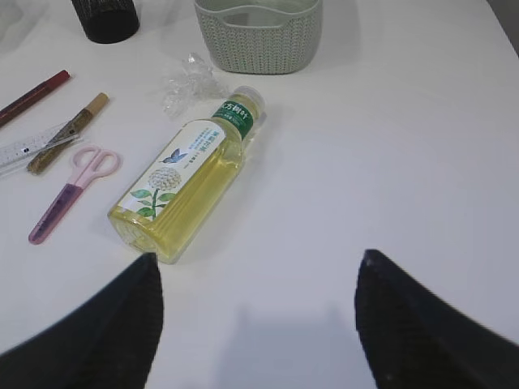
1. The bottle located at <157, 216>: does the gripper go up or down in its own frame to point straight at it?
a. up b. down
b.
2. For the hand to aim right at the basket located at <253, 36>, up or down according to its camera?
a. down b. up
b.
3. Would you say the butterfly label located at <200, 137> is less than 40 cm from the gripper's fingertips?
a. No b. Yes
b.
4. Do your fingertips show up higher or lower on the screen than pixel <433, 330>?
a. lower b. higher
b.
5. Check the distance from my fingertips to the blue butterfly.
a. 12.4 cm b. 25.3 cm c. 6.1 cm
b.
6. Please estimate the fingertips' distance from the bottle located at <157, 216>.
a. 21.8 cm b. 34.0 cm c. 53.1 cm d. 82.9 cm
a.
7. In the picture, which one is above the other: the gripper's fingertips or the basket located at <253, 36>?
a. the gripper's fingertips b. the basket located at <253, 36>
b.
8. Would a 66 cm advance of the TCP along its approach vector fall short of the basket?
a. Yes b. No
b.
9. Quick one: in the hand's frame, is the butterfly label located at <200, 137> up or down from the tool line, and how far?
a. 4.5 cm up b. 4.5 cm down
b.
